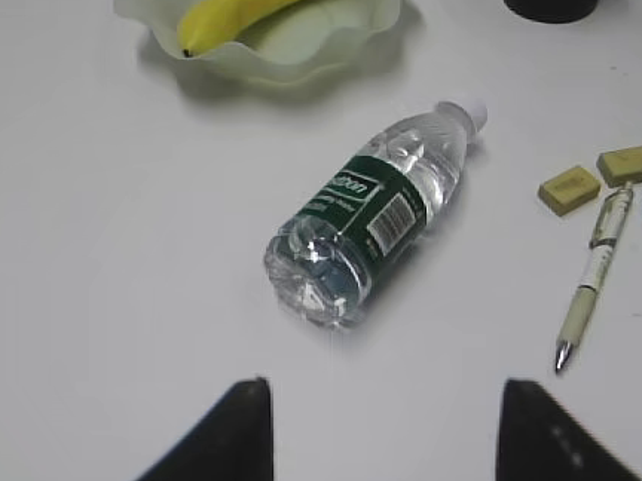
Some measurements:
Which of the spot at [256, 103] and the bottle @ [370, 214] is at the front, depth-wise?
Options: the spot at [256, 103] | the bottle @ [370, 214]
the bottle @ [370, 214]
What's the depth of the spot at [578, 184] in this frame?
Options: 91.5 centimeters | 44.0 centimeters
44.0 centimeters
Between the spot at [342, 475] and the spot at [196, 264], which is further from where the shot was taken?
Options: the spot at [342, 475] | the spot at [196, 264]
the spot at [196, 264]
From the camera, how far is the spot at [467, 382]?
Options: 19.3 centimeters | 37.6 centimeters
37.6 centimeters
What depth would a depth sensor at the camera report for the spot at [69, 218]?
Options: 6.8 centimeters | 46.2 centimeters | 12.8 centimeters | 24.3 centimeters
46.2 centimeters
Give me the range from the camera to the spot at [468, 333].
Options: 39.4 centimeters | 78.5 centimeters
39.4 centimeters
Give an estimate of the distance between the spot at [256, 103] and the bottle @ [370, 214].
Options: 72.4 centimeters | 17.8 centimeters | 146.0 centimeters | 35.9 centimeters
17.8 centimeters
